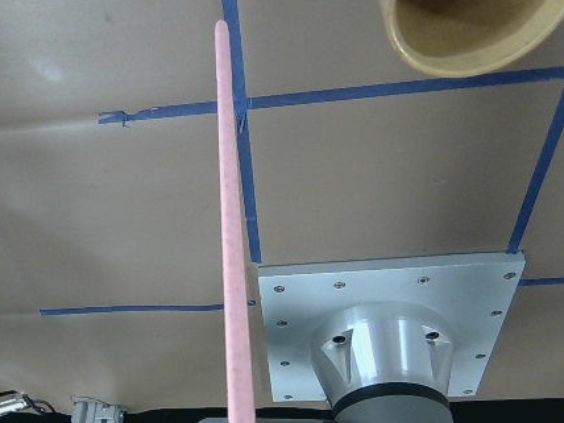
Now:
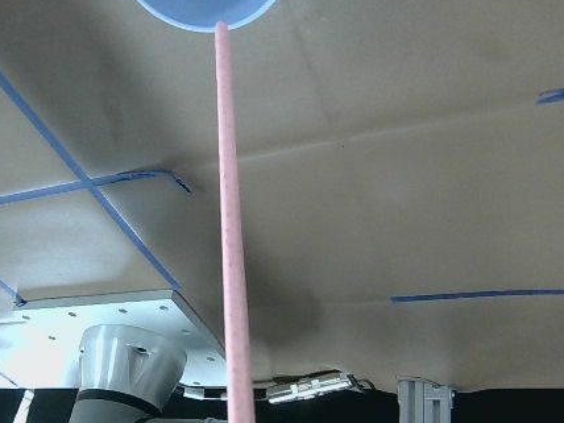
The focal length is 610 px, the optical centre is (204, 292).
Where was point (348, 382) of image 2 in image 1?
[23, 403]
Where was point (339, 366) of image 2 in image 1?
[15, 387]
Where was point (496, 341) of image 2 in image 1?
[143, 359]
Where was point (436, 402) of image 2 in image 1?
[104, 421]
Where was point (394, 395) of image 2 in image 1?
[70, 417]
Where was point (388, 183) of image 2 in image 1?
[0, 189]
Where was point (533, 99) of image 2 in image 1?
[94, 118]
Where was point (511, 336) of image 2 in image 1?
[154, 353]
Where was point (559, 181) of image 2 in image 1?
[140, 198]
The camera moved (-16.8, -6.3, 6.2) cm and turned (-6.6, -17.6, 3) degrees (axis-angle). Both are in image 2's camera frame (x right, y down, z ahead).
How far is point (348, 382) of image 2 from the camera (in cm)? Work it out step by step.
Same point in image 1: (23, 403)
Lens distortion: small
Corrected for the turn = (23, 403) rotated by (6.6, 17.6, -3) degrees = (221, 332)
Disparity in x = 221 − 348 = -127 px
Pixels from centre = 221 − 204 = 17 px
Depth = (focal length × move right − pixels from centre × move ahead) ÷ disparity = (610 × (-16.8) − 17 × 6.2) ÷ (-127) = (-10248 − 105.4) ÷ (-127) = -10353.4 ÷ (-127) = 81.5 cm
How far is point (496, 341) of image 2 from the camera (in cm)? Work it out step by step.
Same point in image 1: (143, 359)
Lens distortion: small
Corrected for the turn = (143, 359) rotated by (6.6, 17.6, -3) degrees = (334, 287)
Disparity in x = 334 − 496 = -162 px
Pixels from centre = 334 − 204 = 130 px
Depth = (focal length × move right − pixels from centre × move ahead) ÷ disparity = (610 × (-16.8) − 130 × 6.2) ÷ (-162) = (-10248 − 806) ÷ (-162) = -11054 ÷ (-162) = 68.2 cm
